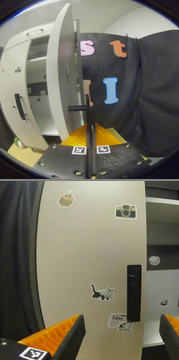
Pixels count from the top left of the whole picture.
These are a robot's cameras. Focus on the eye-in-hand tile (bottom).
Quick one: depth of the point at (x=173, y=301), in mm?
around 664 mm
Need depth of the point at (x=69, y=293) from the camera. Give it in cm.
around 35.5 cm
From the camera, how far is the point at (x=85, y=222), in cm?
around 32.5 cm
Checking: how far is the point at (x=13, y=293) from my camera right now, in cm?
around 94.3 cm
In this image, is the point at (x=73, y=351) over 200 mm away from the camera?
no
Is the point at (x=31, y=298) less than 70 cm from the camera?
no
